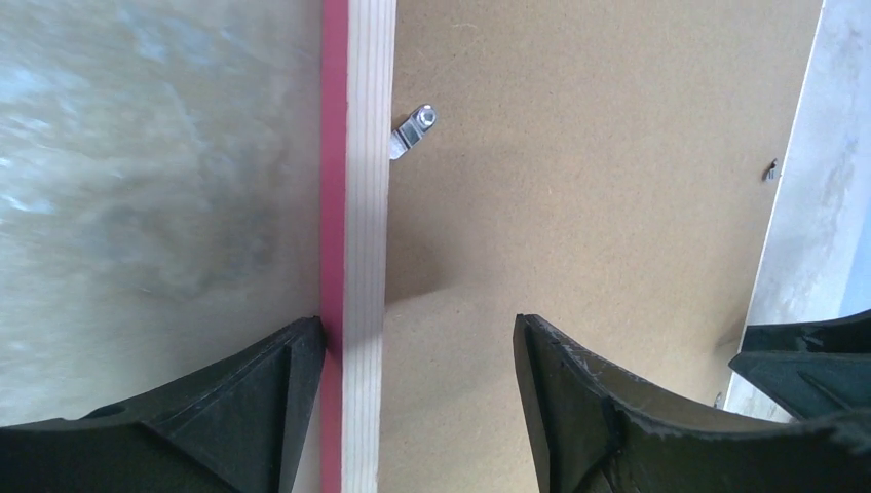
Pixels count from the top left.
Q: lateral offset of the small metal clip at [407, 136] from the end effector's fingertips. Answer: left by 0.004 meters
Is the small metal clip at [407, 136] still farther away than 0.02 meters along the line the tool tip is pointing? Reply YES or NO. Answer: YES
